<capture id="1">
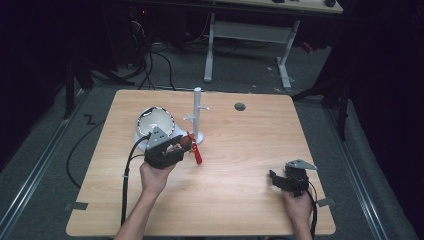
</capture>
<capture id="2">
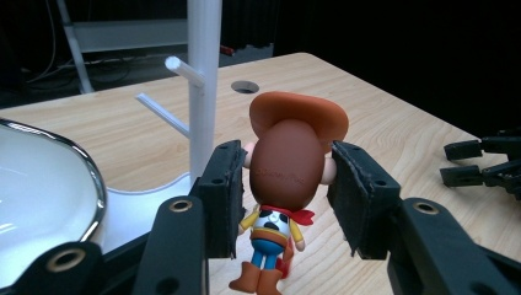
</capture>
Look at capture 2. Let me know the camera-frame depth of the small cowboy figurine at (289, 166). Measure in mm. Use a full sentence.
The camera's distance to the small cowboy figurine at (289, 166) comes out to 91 millimeters.

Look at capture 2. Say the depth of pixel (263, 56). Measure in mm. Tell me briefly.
The distance between the lens and pixel (263, 56) is 2354 millimeters.

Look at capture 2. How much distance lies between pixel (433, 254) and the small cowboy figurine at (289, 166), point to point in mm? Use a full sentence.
Measured in 3D, the distance from pixel (433, 254) to the small cowboy figurine at (289, 166) is 48 millimeters.

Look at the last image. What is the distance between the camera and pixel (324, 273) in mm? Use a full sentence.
From where the picture was taken, pixel (324, 273) is about 229 millimeters away.

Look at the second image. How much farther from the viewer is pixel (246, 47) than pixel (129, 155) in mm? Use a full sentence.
With pixel (129, 155) set to zero depth, pixel (246, 47) sits at 2105 millimeters.

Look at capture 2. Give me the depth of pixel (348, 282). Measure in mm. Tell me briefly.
The range from the camera to pixel (348, 282) is 227 millimeters.

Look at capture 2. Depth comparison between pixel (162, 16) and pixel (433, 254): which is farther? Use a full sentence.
Of the two, pixel (162, 16) and pixel (433, 254), the farther is pixel (162, 16).

